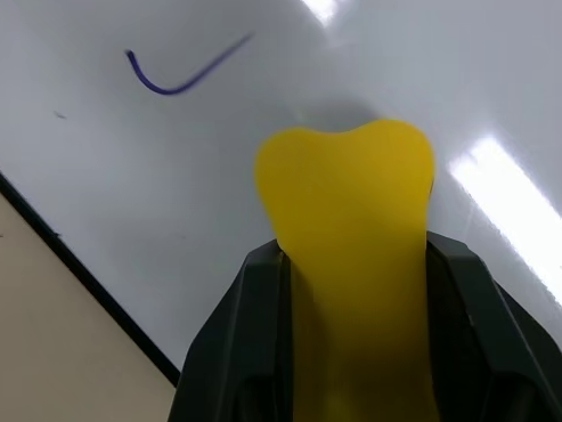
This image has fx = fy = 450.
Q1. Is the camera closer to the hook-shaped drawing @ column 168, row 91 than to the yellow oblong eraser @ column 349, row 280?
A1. no

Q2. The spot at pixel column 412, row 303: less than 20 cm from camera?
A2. yes

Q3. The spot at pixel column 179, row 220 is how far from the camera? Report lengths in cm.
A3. 12.5

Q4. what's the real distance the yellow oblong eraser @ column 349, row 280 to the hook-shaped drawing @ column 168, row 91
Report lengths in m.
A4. 0.073

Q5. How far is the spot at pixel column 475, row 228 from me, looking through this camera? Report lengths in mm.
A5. 108

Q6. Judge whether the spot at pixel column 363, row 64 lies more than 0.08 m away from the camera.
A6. yes

